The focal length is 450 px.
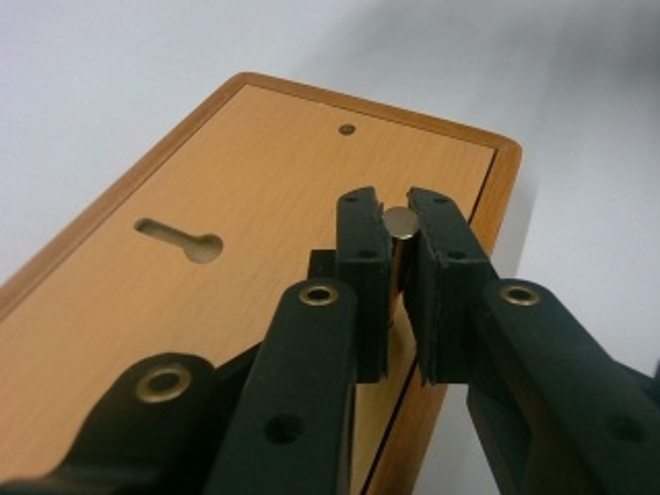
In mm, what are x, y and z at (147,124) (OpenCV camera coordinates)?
(-85, -58, 217)

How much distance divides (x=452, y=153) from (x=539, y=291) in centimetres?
9.6

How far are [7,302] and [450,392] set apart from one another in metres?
0.12

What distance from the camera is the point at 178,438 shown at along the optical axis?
0.170ft

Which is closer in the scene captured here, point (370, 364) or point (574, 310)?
point (370, 364)

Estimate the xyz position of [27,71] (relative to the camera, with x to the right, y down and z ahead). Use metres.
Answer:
(-0.164, -0.096, 0.256)

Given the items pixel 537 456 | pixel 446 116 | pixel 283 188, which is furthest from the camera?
pixel 446 116

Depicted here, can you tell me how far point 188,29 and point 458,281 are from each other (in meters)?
0.27

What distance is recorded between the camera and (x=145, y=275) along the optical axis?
134mm

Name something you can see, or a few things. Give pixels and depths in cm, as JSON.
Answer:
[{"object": "small metal pin", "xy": [401, 221], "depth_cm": 9.7}]

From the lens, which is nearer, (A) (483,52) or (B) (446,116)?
(B) (446,116)

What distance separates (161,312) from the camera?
0.13 meters

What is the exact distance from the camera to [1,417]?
11.0cm

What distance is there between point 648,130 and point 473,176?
105 mm

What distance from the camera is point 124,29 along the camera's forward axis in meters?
0.28

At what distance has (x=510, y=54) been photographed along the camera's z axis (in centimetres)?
23.8

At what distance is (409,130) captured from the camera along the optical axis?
6.58 inches

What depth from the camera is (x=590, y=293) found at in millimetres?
141
